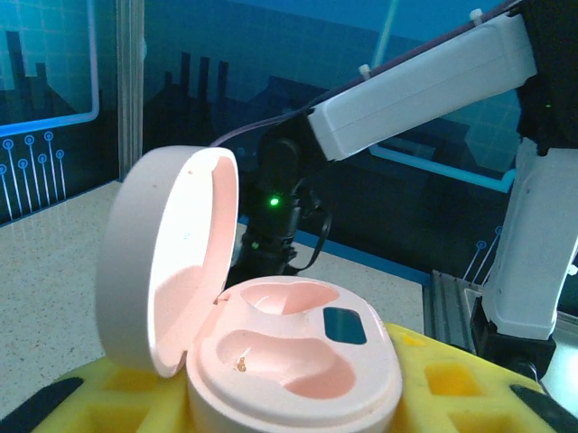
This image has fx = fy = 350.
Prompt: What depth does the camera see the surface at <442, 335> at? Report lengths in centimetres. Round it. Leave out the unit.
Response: 55

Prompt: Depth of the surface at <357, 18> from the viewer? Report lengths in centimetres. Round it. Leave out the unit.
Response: 59

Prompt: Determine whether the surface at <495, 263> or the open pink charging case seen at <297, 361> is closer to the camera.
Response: open pink charging case seen at <297, 361>

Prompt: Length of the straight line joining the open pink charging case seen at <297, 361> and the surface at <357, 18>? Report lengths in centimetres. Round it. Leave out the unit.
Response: 65

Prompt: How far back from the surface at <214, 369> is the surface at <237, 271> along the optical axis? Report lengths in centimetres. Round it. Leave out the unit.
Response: 33

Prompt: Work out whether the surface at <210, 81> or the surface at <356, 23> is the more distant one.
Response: surface at <210, 81>

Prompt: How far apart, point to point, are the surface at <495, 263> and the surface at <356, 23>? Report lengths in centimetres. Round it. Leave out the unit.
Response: 45

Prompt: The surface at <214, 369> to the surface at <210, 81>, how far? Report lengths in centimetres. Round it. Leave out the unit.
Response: 73

